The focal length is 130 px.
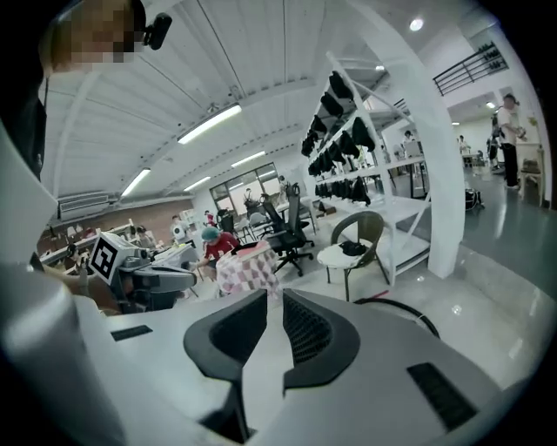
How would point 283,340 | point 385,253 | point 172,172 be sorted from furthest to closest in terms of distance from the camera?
point 172,172, point 385,253, point 283,340

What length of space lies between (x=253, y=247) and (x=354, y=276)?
1.100 m

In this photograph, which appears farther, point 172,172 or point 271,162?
point 271,162

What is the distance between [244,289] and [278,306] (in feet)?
1.753

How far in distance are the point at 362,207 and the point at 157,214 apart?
5424 mm

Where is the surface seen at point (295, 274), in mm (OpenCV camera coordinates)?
(248, 676, 1651)

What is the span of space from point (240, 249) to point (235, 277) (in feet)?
0.864

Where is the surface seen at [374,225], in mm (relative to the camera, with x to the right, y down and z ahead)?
(782, 15, 909)

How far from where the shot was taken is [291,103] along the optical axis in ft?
7.736

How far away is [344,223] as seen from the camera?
1.240 meters

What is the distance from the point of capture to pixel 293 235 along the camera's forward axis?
1730mm

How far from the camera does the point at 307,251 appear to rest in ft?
7.029

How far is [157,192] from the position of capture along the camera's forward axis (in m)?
3.710

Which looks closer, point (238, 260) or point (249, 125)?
point (238, 260)

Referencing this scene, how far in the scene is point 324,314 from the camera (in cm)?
6.5

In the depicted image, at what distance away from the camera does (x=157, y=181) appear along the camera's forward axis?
311.0cm

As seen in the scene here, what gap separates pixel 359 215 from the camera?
3.643 ft

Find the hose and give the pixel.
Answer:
(415, 313)
